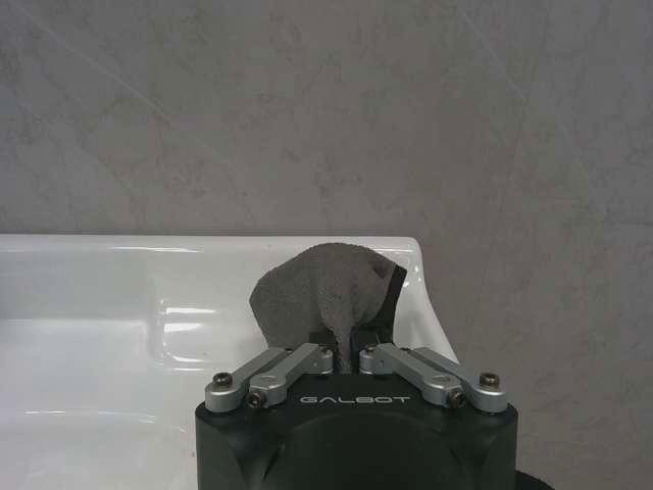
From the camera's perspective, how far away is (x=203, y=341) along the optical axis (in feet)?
1.005

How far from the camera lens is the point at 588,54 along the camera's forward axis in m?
0.299

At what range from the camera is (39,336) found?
0.319 m

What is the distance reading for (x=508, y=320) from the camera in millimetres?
414

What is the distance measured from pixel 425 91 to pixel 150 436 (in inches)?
12.24

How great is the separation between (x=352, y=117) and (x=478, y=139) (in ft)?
0.347

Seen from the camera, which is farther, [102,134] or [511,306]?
[511,306]

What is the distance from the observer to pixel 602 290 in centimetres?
40.6

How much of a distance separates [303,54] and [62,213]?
0.760 feet

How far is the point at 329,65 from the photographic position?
290 millimetres

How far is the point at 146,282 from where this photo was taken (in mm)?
324

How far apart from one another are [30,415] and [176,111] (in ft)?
0.761

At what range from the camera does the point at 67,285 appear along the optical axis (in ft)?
1.062

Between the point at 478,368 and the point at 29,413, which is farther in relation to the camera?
the point at 478,368

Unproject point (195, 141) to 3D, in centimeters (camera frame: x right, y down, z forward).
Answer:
(-9.7, -8.2, 30.7)

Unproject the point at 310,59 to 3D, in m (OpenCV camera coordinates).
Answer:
(-0.008, -0.136, 0.287)

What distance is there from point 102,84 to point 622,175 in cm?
43.1

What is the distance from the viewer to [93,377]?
11.44 inches

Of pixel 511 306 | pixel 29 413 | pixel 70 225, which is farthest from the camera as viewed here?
pixel 511 306

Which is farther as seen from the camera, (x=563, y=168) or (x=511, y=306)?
(x=511, y=306)

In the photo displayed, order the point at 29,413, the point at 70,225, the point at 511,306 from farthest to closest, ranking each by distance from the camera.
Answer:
the point at 511,306
the point at 70,225
the point at 29,413

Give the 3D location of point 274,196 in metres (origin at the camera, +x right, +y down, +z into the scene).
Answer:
(-0.038, -0.043, 0.332)
